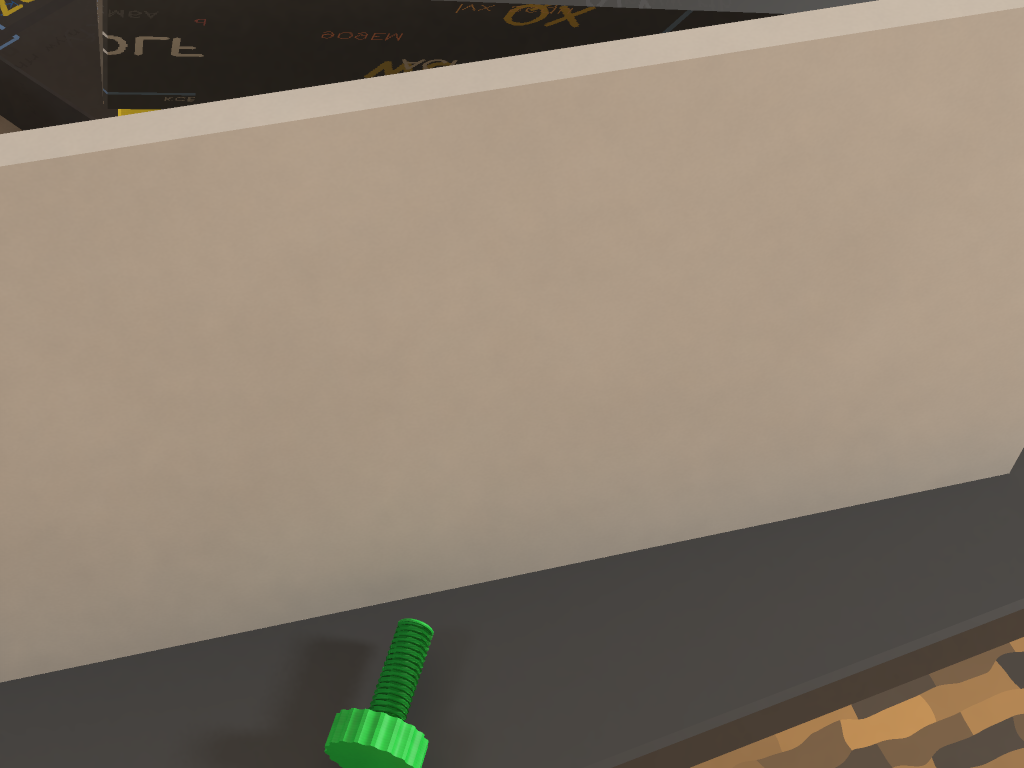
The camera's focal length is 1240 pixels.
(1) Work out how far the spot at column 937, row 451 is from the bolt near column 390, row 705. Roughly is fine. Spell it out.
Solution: Six inches.
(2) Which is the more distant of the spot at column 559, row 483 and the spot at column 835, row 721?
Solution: The spot at column 835, row 721.
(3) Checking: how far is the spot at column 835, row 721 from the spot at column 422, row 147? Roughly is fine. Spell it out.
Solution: Forty-two inches.
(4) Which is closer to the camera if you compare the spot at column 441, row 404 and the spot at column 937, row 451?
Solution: The spot at column 441, row 404.
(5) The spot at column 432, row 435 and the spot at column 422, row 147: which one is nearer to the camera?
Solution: The spot at column 422, row 147.
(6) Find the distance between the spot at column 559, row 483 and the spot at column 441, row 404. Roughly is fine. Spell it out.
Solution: Two inches.
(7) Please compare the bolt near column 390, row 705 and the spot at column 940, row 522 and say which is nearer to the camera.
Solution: The bolt near column 390, row 705.
